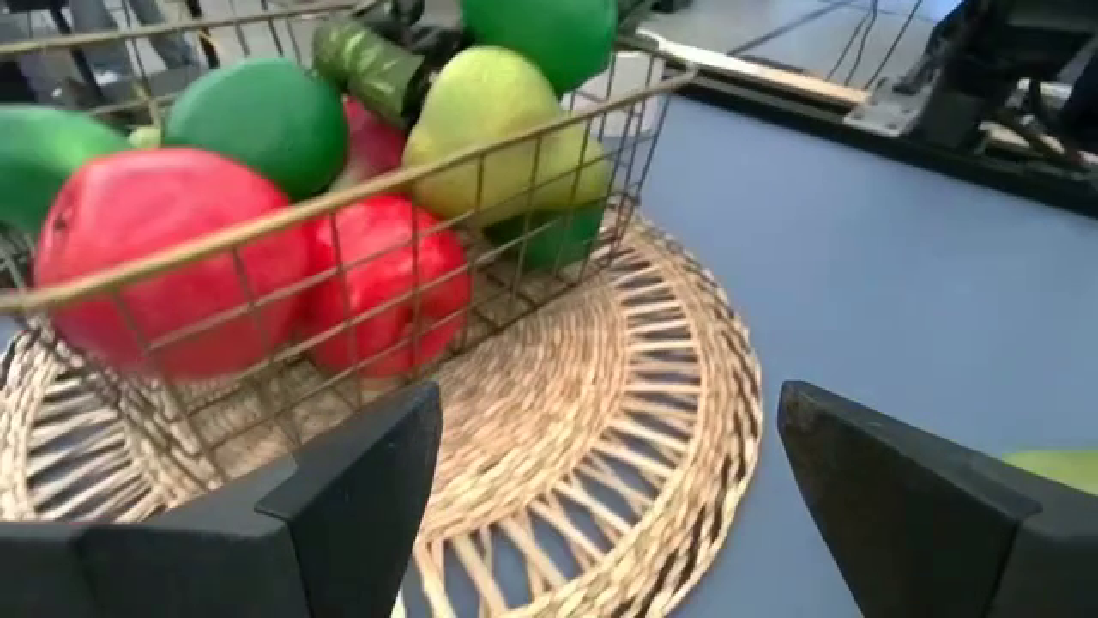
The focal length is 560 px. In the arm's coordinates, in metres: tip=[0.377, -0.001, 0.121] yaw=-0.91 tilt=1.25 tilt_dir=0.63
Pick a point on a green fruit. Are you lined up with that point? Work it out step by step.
Green fruit: at (258, 112)
Going straight down, the gripper lands: below the image
Gap right in the image ≈ -0.130 m
Gap up in the image ≈ 0.153 m
Image right, in the arm's axes = (cos(yaw), sin(yaw)) = (cos(-0.91), sin(-0.91)) = (0.614, -0.790)
Image up, in the arm's axes = (-sin(yaw), cos(yaw)) = (0.790, 0.614)
Move = gap right × image right + gap up × image up = -0.130 × (0.614, -0.790) + 0.153 × (0.790, 0.614) = (0.041, 0.197) m
Goal = tip + move = (0.377, -0.001) + (0.041, 0.197) = (0.418, 0.196) m
Distance to move = √(0.041² + 0.197²) = 0.201 m
Lined up (within 0.02 m)? 0.201 ≥ 0.02, so no
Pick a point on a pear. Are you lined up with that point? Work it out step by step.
Pear: at (489, 102)
Going straight down, the gripper lands: below the image
Gap right in the image ≈ -0.037 m
Gap up in the image ≈ 0.158 m
Image right, in the arm's axes = (cos(yaw), sin(yaw)) = (cos(-0.91), sin(-0.91)) = (0.614, -0.790)
Image up, in the arm's axes = (-sin(yaw), cos(yaw)) = (0.790, 0.614)
Move = gap right × image right + gap up × image up = -0.037 × (0.614, -0.790) + 0.158 × (0.790, 0.614) = (0.102, 0.126) m
Goal = tip + move = (0.377, -0.001) + (0.102, 0.126) = (0.479, 0.125) m
Distance to move = √(0.102² + 0.126²) = 0.162 m
Lined up (within 0.02 m)? 0.162 ≥ 0.02, so no
